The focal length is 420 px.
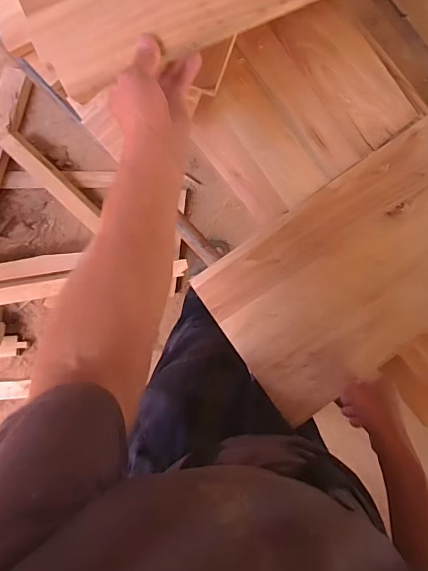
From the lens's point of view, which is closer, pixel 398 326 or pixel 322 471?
pixel 322 471

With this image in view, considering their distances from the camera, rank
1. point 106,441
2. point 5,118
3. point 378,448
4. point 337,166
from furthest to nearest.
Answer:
1. point 5,118
2. point 337,166
3. point 378,448
4. point 106,441

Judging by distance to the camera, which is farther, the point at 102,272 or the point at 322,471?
the point at 322,471

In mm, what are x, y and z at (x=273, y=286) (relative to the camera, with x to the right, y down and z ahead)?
(102, -4, 694)

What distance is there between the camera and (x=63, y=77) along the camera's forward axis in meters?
0.45

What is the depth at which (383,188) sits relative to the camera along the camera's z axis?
64.7 cm

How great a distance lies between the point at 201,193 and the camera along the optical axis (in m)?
1.30

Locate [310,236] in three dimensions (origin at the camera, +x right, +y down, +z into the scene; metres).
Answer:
(0.163, -0.085, 0.674)

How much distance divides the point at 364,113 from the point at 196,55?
33.1 centimetres

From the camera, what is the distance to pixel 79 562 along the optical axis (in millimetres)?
228

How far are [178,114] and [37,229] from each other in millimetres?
1016

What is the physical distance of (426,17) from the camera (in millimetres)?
1185

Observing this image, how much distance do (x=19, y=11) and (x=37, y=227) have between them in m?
0.94

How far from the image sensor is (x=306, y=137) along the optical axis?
0.65 metres

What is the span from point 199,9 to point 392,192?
417 mm

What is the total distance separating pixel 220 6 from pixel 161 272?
0.959 feet

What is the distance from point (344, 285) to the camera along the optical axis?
67.4 centimetres

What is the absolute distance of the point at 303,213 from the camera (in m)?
0.67

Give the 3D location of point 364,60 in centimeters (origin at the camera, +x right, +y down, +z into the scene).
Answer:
(25.2, -37.9, 62.5)

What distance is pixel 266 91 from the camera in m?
0.65

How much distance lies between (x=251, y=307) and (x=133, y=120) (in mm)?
384

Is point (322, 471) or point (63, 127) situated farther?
point (63, 127)

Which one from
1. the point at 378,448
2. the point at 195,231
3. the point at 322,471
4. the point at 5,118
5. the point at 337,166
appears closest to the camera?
the point at 322,471
